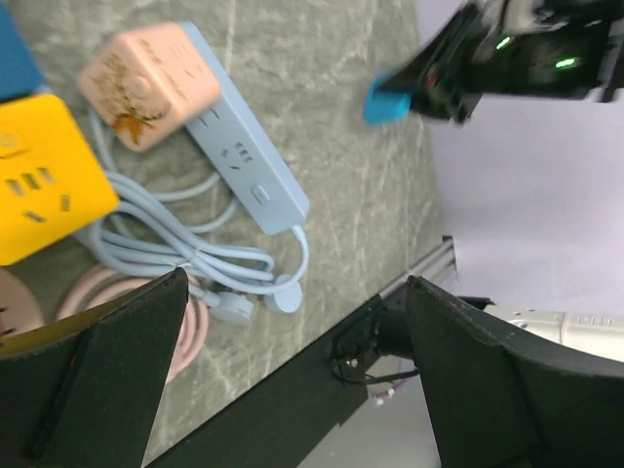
### To bring the blue block near column 20, row 73 horizontally closer to the light blue power strip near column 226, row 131, is moving it leftward in the image the wrong way?
yes

### To list the blue block near column 20, row 73 after the light blue power strip when naming things across the image from one edge to the other, which edge, right or left, do you begin at?
right

### From the wrist camera's view, on which side of the gripper, left or right, could another object sit while sharing the pink plug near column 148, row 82's side?
left

### Scanning sideways across the image, starting from which edge, right or left, would the pink plug turn up sooner?
left

